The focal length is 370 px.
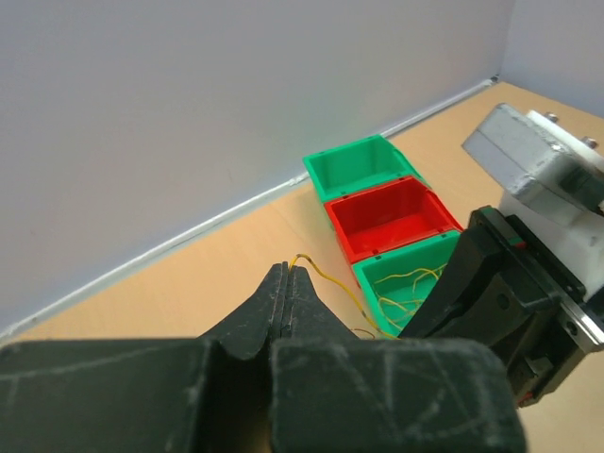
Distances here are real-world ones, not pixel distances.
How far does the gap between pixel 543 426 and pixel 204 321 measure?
16.72 inches

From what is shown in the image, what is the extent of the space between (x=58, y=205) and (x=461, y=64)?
2.603 feet

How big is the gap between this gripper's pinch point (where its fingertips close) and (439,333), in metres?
0.097

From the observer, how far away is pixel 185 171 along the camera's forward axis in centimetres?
59.7

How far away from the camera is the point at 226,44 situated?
0.512m

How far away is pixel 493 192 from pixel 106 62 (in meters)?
0.593

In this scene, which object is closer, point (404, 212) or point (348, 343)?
point (348, 343)

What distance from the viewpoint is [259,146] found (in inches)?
25.24

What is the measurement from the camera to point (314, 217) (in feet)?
2.074

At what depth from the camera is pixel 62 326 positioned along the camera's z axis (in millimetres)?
567

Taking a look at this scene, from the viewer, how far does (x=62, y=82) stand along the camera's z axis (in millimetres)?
441

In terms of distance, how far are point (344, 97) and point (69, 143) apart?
1.466ft

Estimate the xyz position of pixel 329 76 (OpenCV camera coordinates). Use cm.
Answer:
(4.3, -26.4, 62.9)

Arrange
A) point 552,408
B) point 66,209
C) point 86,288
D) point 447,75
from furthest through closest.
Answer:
point 447,75, point 86,288, point 66,209, point 552,408

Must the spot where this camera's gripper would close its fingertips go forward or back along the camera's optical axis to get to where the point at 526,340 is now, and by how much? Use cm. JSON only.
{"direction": "forward", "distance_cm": 1.9}

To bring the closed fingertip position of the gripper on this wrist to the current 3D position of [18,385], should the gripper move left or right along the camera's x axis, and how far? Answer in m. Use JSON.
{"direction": "left", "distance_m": 0.020}

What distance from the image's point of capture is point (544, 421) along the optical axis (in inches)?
14.89

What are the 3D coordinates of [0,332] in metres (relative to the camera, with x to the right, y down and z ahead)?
(-0.492, 0.163, 0.591)

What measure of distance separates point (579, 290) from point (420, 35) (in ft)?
2.162

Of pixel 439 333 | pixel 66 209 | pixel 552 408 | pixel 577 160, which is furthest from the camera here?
pixel 66 209

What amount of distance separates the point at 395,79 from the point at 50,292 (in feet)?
2.361

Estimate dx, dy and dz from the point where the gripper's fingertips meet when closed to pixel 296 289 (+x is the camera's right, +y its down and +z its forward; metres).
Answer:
(0.003, 0.001, -0.037)

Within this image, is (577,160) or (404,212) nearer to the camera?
(577,160)

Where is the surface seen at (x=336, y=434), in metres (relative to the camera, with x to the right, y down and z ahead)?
(0.003, 0.017, 0.030)

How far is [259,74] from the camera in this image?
0.562 m

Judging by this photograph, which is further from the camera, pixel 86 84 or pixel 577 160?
pixel 86 84

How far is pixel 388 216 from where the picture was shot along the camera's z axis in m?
0.577
